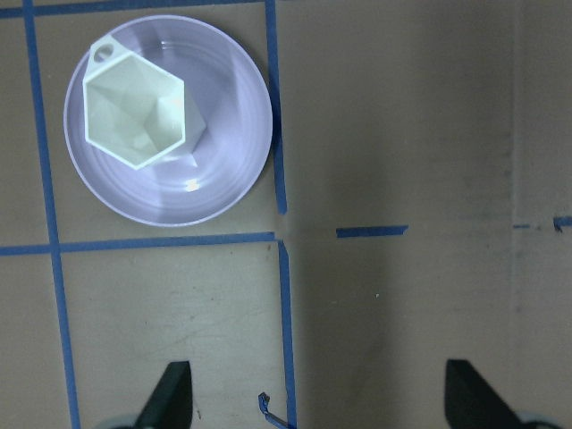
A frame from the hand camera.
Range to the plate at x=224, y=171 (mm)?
Approximately 414 millimetres
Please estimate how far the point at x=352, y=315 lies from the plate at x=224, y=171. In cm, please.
Approximately 20.2 centimetres
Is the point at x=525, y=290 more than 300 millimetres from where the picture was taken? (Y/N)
Y
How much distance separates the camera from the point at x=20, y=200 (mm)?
Approximately 430 millimetres
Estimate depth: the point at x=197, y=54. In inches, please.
Approximately 15.7 inches
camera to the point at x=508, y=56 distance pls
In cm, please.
Approximately 40.6 centimetres
